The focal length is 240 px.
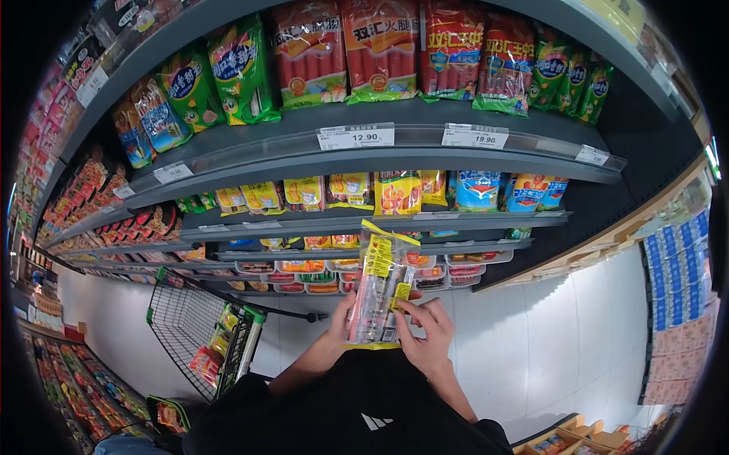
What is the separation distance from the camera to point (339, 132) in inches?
10.96

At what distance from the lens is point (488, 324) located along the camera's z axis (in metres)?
1.380

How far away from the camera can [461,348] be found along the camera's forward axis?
4.369ft

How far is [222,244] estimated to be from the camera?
78.2 cm

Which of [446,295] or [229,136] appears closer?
[229,136]

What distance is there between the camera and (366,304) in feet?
1.164

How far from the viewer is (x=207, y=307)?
1079 mm

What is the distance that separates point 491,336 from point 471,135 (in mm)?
1501

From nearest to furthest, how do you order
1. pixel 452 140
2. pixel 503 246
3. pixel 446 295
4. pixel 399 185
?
pixel 452 140
pixel 399 185
pixel 503 246
pixel 446 295

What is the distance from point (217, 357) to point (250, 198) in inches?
30.12

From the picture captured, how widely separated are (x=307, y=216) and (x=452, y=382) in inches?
18.68

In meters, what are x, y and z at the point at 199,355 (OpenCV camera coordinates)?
(-0.741, 0.518, 0.736)

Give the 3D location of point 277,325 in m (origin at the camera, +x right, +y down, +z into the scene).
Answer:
(-0.628, 0.602, 1.456)

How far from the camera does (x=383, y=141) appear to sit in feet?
0.969

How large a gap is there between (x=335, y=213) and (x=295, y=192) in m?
0.109

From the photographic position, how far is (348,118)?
0.351 metres

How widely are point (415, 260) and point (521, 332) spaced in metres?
1.523

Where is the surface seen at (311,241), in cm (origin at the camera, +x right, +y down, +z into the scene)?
(-17.6, 1.0, 72.0)

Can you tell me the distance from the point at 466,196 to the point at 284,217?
0.423 metres

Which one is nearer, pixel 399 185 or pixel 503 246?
pixel 399 185

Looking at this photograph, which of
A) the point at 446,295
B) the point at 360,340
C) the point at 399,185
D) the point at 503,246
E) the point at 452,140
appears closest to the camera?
the point at 452,140

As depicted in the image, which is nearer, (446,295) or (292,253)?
(292,253)

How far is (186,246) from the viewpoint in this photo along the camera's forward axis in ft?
2.093
